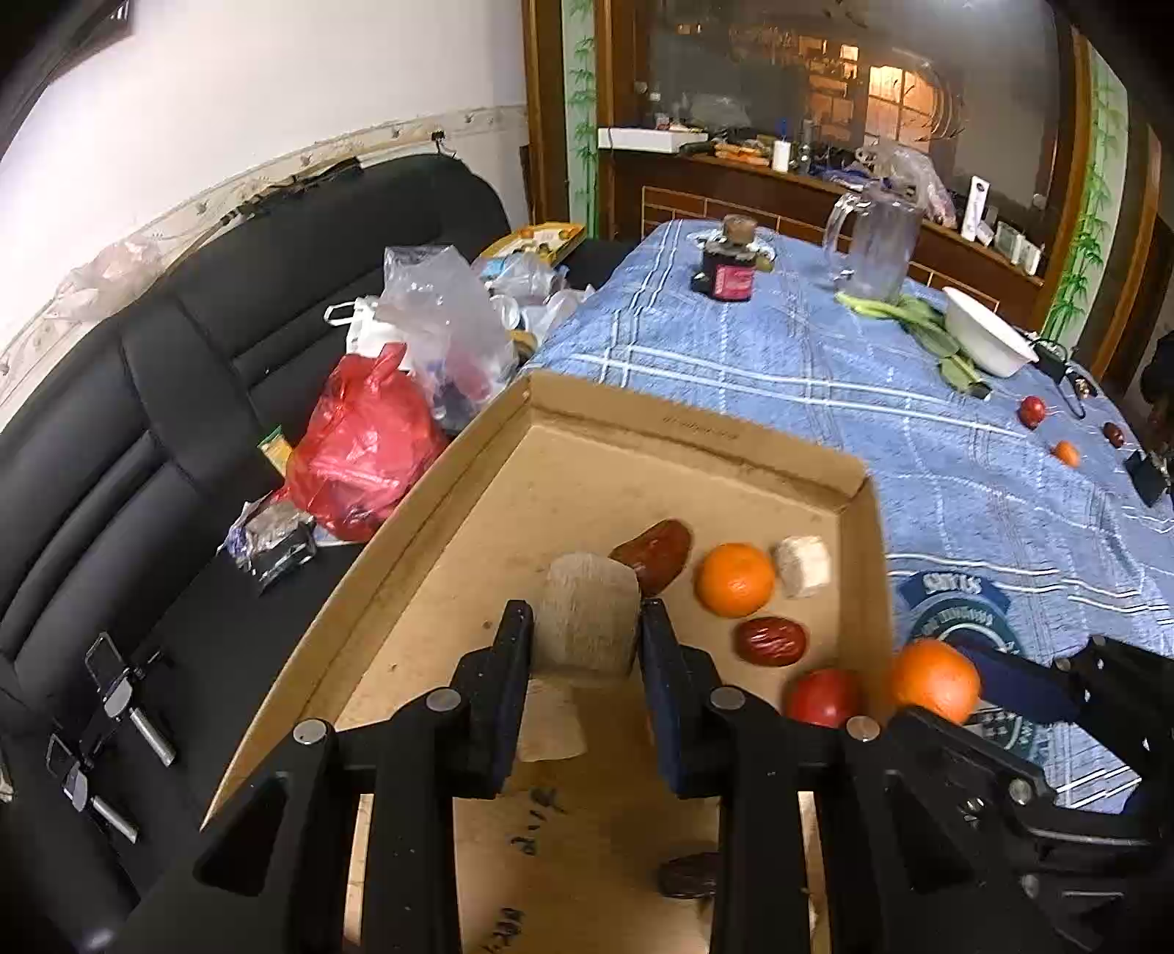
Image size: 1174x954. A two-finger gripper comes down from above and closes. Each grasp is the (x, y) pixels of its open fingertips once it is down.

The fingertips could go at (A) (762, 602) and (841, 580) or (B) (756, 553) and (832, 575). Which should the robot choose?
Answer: B

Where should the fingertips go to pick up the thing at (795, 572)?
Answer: [[773, 528], [820, 632]]

